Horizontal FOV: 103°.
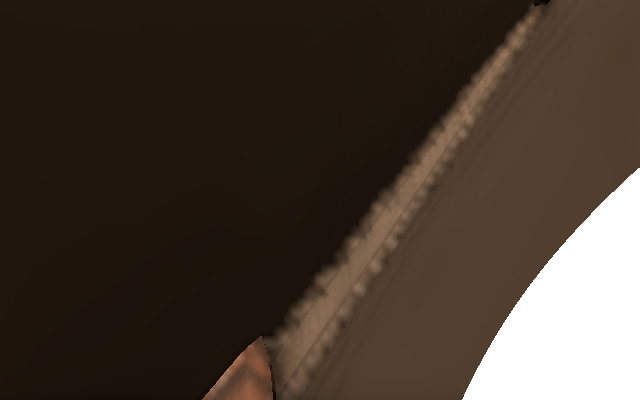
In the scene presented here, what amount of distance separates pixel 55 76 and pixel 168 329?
167 millimetres

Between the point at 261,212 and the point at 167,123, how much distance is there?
0.107 metres

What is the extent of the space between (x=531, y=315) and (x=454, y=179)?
655 mm

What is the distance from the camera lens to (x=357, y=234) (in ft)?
2.102

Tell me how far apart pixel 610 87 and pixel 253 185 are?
16.2 centimetres

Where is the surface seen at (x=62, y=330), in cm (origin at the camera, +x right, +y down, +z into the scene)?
(-10.9, 5.5, 10.8)

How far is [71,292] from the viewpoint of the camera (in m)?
0.102

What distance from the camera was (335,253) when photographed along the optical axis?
22.97 inches

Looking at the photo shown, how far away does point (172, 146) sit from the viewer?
4.12 inches

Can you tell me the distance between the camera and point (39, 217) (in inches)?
3.15

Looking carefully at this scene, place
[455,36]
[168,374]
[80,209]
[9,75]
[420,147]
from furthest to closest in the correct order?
[420,147] > [455,36] > [168,374] > [80,209] > [9,75]

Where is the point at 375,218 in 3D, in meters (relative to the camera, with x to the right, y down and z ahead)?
(0.148, 0.049, 0.682)

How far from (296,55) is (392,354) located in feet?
0.469

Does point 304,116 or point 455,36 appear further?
point 455,36

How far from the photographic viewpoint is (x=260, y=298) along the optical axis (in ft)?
1.010

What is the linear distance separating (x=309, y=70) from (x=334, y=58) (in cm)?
2.7

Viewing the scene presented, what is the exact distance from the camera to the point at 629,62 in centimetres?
2.0

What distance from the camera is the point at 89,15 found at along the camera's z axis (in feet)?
0.216

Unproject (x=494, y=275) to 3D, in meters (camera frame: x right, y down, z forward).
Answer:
(0.014, 0.006, 0.020)

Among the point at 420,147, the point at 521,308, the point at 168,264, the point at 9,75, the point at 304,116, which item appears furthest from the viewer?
the point at 420,147

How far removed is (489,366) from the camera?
0.493m

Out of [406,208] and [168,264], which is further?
[406,208]

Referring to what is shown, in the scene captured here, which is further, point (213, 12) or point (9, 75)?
point (213, 12)
